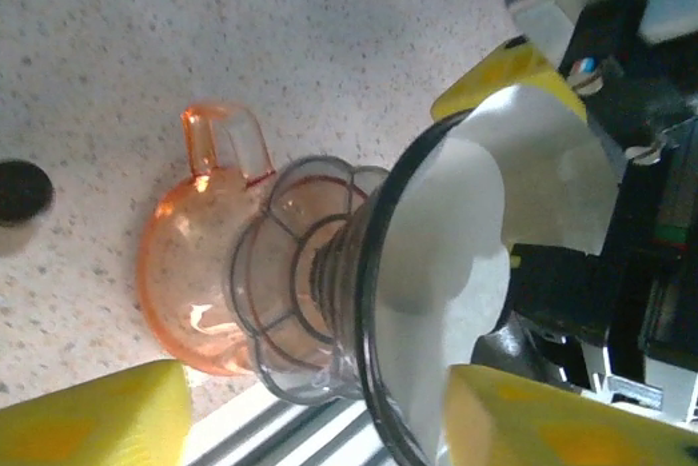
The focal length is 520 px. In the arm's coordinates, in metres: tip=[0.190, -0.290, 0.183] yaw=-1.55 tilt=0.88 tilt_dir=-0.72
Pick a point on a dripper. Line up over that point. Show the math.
Dripper: at (308, 281)
Spot straight below the gripper: (71, 316)
Gap right in the picture ≈ 0.051 m
Gap up in the picture ≈ 0.018 m
Picture right, in the arm's axes = (cos(yaw), sin(yaw)) = (cos(-1.55), sin(-1.55)) = (0.021, -1.000)
Picture up, in the arm's axes = (-sin(yaw), cos(yaw)) = (1.000, 0.021)
Move = gap right × picture right + gap up × picture up = 0.051 × (0.021, -1.000) + 0.018 × (1.000, 0.021) = (0.019, -0.051) m
New position = tip + move = (0.190, -0.290) + (0.019, -0.051) = (0.209, -0.341) m
Length of the move = √(0.019² + (-0.051)²) = 0.054 m
Lined up to begin with (within 0.02 m)? 0.054 ≥ 0.02, so no
